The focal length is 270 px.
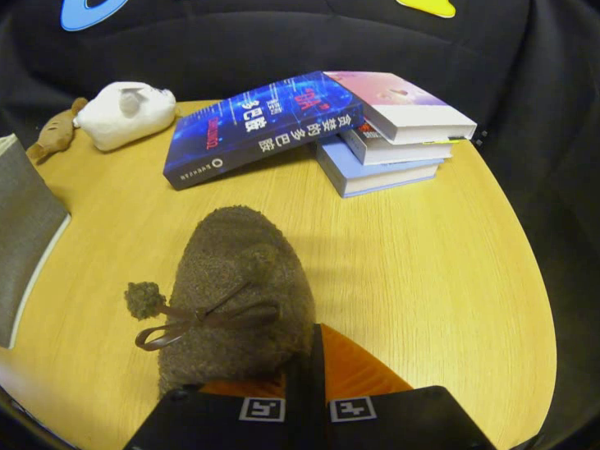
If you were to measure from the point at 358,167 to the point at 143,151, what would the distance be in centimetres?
36.2

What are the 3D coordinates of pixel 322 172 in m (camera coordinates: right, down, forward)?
(0.031, -0.083, 0.361)

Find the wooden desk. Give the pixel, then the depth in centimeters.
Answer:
[432, 283], 25.3 centimeters

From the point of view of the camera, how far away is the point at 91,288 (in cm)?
23.5

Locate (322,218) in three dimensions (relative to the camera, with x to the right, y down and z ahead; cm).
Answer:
(2.6, -0.9, 30.9)

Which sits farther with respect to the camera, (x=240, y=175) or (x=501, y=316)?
(x=240, y=175)

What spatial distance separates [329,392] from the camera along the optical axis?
79 millimetres

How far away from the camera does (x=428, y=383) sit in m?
0.185

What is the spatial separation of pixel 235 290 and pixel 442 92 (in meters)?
0.768

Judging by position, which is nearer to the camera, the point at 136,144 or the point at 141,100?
the point at 141,100

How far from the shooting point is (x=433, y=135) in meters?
0.310

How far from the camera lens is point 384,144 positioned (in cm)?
30.4

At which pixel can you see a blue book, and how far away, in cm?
(261, 127), 31.1 cm

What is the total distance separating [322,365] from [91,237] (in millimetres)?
343

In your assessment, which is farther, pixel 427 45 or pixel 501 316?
pixel 427 45

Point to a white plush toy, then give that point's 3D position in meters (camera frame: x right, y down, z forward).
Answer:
(125, 114), at (-0.295, -0.210, 0.347)

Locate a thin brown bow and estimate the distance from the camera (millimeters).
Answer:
(203,319), 110 millimeters

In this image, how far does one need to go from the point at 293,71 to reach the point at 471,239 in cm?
54.8

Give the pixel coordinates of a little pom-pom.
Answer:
(144,299)

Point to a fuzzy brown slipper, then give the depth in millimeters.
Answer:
[235,291], 121 millimeters

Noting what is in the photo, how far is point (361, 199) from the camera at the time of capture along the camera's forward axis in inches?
13.00

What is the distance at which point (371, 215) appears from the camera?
0.312m

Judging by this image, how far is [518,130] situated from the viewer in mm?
556
